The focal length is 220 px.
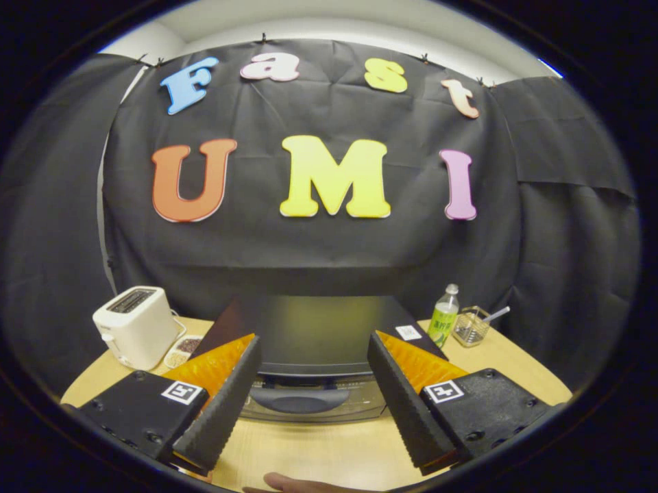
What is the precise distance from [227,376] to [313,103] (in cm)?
85.5

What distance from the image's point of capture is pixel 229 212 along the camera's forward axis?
600mm

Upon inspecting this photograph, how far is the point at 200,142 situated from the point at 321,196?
462 millimetres

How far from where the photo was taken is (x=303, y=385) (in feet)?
0.65

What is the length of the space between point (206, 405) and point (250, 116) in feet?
2.69

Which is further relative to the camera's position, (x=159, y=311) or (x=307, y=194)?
(x=307, y=194)

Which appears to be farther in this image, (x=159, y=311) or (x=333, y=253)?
(x=333, y=253)

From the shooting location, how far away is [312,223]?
0.64m

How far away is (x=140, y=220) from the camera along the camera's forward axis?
0.54 metres

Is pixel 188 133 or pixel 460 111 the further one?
pixel 460 111

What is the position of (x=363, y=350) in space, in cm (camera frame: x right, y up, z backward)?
(4.5, -14.8, -24.8)

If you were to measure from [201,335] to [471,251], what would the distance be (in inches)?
37.07

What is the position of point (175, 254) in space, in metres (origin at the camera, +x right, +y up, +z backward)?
(-0.471, -0.023, -0.574)

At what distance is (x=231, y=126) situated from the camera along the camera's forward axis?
593 mm

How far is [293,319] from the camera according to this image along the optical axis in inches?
12.84

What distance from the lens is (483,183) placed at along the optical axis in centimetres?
73.0

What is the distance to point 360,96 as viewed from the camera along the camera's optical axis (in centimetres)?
66.1

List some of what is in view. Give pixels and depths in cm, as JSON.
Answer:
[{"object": "toaster oven", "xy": [314, 342], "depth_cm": 26.6}, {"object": "bottle", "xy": [443, 316], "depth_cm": 43.0}, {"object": "white toaster", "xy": [136, 324], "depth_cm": 28.4}]
